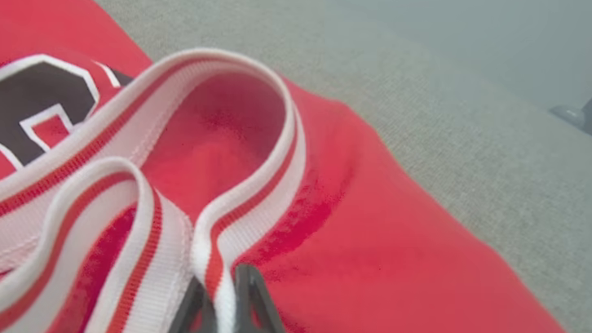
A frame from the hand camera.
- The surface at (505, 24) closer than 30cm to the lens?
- no
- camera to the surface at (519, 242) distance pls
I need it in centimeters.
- 17.5cm
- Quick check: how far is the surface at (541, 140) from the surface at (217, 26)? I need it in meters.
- 0.191m
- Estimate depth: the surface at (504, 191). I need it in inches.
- 7.8in
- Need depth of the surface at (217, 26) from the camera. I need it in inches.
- 10.3in
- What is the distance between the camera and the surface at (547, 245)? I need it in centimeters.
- 17.8cm
